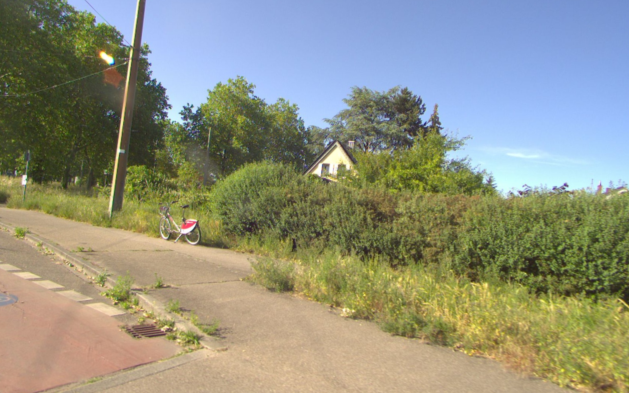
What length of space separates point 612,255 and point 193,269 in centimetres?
752

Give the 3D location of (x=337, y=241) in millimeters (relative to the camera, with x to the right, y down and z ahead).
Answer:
(552, 1061, 9686)

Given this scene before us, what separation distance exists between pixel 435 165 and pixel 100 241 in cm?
1092

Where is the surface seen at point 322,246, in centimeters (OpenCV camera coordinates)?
(17, 113, 923)

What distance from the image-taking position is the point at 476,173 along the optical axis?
16.1 m

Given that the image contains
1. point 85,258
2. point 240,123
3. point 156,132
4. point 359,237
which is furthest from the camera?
point 240,123

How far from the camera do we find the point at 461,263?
27.2 feet

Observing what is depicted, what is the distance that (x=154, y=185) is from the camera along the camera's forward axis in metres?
20.4

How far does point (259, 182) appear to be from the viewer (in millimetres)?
11477

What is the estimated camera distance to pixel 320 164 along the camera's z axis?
3868 centimetres

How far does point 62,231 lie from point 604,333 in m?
12.0

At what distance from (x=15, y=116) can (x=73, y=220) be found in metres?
20.0

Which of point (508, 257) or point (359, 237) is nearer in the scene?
point (508, 257)

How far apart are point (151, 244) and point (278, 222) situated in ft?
11.2

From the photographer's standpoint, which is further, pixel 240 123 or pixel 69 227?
pixel 240 123

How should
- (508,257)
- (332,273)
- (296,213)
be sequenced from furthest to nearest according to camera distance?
(296,213)
(508,257)
(332,273)

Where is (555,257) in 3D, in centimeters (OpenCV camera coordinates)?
(444, 109, 753)

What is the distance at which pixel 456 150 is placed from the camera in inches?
549

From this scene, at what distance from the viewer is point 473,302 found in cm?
490

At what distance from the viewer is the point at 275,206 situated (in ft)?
34.8

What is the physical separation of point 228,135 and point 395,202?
4415 cm

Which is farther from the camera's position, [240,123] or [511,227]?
[240,123]

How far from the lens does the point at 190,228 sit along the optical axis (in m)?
10.4
